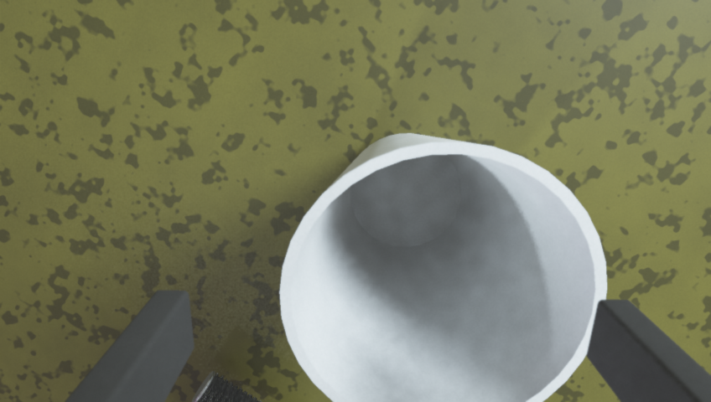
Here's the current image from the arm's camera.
Prompt: How far does the cup at (442, 277) lie from the point of view of this shot? Give it in cm. Digits only.
Response: 20.2

Prompt: How far does point (680, 65) lie from the point of view of this shot? Give it in cm. Digits only.
Response: 21.2

Prompt: How far does point (246, 229) lie from the point of view of this shot? Give it in cm. Digits only.
Response: 23.8

Prompt: How far does point (86, 71) lie from the point of view of this shot? Give it in cm. Digits only.
Response: 21.7

